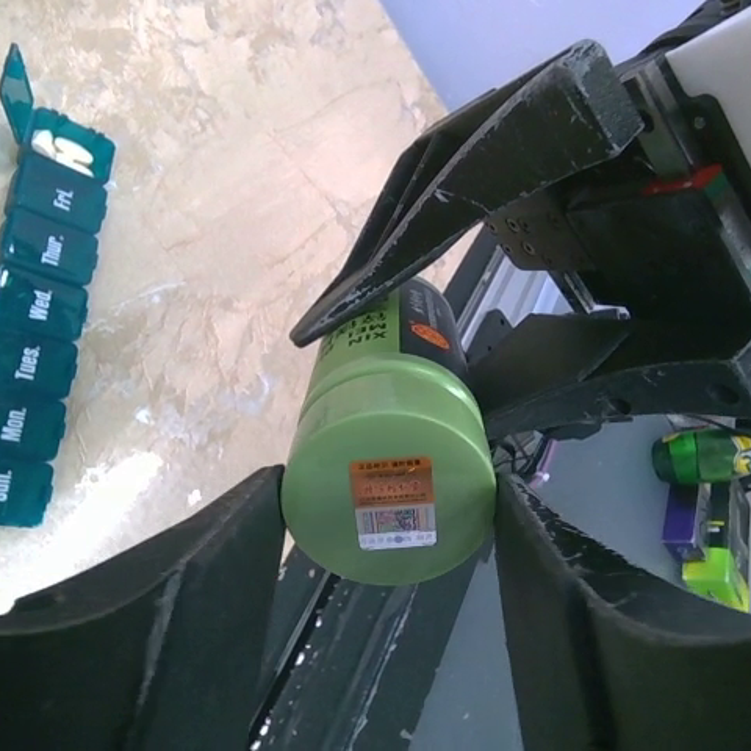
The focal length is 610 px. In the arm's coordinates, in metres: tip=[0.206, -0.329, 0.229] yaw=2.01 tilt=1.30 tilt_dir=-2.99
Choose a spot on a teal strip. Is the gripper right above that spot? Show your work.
Teal strip: pixel (21, 337)
Spot straight below the gripper: (387, 481)
Error right in the image ≈ -0.046 m
Error up in the image ≈ 0.083 m
Image right, in the arm's axes = (cos(yaw), sin(yaw)) = (cos(2.01), sin(2.01)) = (-0.425, 0.905)
Image up, in the arm's axes = (-sin(yaw), cos(yaw)) = (-0.905, -0.425)
Move = error right × image right + error up × image up = -0.046 × (-0.425, 0.905) + 0.083 × (-0.905, -0.425) = (-0.056, -0.077) m
New position = tip + move = (0.206, -0.329) + (-0.056, -0.077) = (0.150, -0.406) m
Distance to move = √((-0.056)² + (-0.077)²) = 0.095 m
Lined up (within 0.02 m)? 0.095 ≥ 0.02, so no
